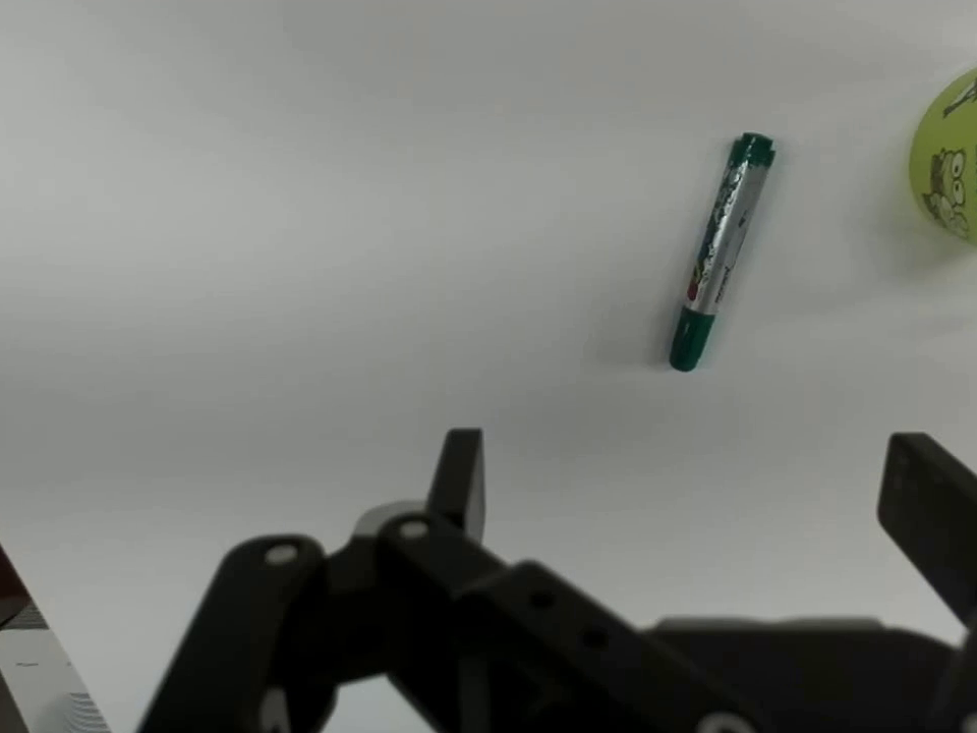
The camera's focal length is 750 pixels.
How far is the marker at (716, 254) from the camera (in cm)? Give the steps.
Real span ≈ 12.0 cm
Opposite edges: (675, 369), (759, 135)
Apparent span = √((759 - 675)² + (369 - 135)²) = 249 px
Depth = focal length · real span / apparent span = 750 · 12.0 / 249 = 36.1 cm
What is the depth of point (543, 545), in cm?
45.0
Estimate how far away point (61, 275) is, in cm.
39.9
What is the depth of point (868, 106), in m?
0.347
